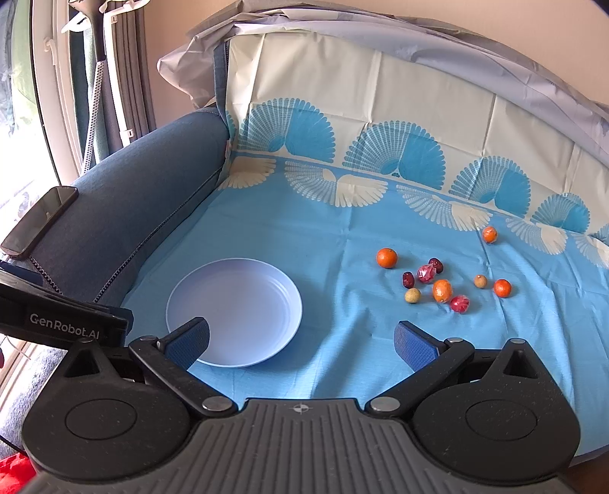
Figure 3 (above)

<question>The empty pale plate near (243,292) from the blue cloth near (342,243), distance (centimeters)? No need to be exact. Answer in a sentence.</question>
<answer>The distance is about 22 cm.</answer>
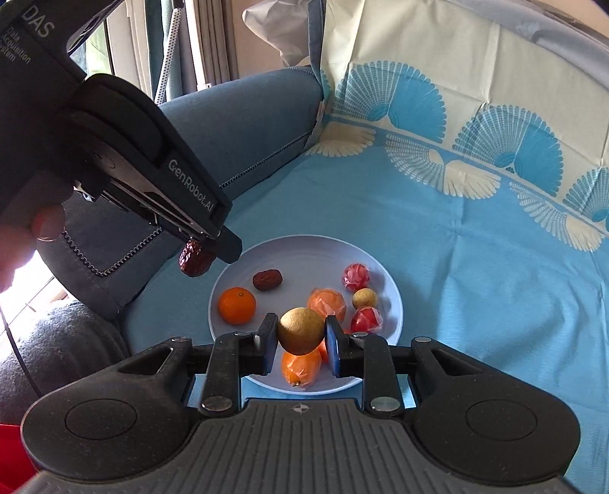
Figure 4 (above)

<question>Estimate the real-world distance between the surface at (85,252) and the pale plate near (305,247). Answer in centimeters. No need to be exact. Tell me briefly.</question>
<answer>About 26 cm apart.</answer>
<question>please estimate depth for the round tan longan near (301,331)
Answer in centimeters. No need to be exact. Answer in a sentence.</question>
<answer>It's about 12 cm away.</answer>
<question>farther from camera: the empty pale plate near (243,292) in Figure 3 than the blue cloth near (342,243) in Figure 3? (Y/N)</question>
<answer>N</answer>
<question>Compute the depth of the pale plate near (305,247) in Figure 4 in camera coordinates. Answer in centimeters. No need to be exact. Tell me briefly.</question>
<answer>Roughly 35 cm from the viewpoint.</answer>
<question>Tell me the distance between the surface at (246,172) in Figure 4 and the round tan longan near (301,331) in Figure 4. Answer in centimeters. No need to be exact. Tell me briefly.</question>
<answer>roughly 39 cm</answer>
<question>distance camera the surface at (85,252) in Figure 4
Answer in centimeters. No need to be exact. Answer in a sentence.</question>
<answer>That's 24 cm.</answer>
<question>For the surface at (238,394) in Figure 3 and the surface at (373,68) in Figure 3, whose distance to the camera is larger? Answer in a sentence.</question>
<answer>That's the surface at (373,68) in Figure 3.</answer>
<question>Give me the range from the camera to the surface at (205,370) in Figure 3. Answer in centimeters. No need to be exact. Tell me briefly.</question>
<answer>Roughly 34 cm.</answer>
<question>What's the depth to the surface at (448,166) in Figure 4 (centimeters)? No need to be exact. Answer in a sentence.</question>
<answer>The depth is 53 cm.</answer>
